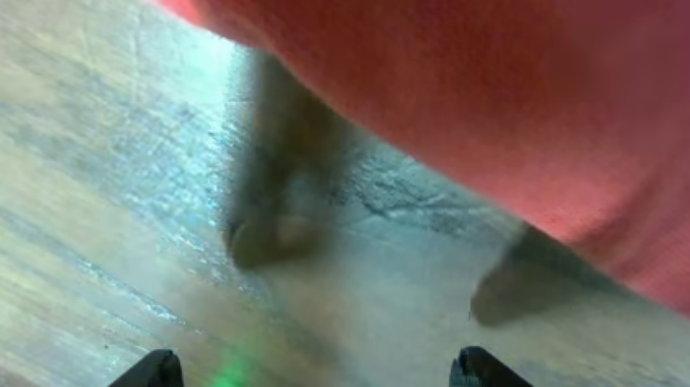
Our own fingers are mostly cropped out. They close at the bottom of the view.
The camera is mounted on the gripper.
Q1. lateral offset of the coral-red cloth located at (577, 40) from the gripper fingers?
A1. 3.1 cm right.

